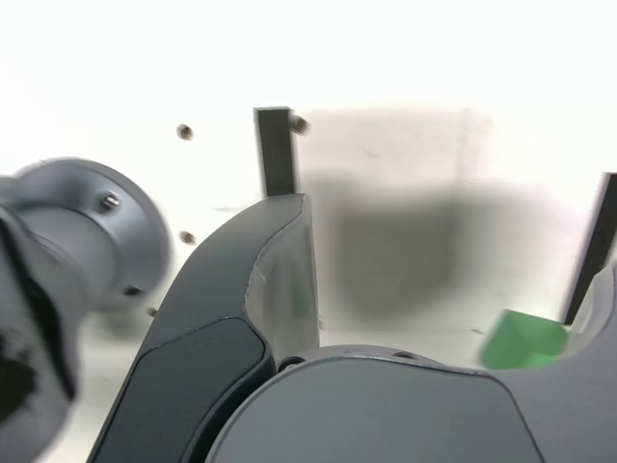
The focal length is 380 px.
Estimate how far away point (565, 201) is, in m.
0.212
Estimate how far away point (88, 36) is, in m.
0.190
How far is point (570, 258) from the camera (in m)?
0.228
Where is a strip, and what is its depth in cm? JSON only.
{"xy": [275, 149], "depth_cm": 21.0}
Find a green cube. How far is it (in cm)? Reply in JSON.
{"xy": [521, 340], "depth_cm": 22.6}
